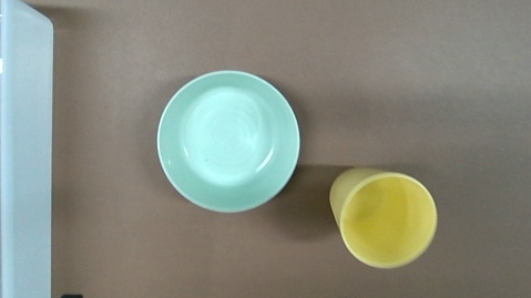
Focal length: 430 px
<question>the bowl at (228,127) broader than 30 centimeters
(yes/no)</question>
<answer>no</answer>
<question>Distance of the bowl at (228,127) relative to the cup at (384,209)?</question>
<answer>16.4 centimeters</answer>
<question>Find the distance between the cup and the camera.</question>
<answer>40.2 centimeters</answer>
